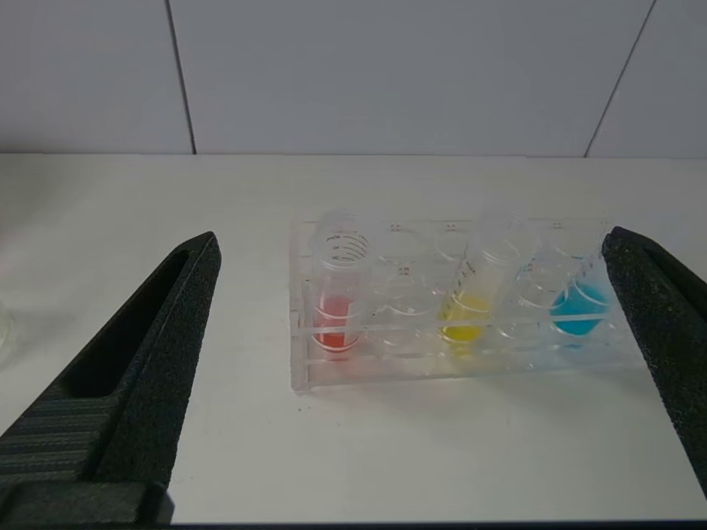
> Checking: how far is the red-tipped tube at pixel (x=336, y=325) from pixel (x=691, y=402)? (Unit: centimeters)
20.1 cm
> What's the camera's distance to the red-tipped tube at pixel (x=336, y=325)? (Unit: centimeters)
27.2 cm
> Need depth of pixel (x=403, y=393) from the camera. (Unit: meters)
0.301 m
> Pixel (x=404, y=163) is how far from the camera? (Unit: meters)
0.481 m
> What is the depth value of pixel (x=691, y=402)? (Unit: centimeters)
8.3 cm
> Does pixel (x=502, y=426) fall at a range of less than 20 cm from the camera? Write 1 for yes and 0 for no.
0
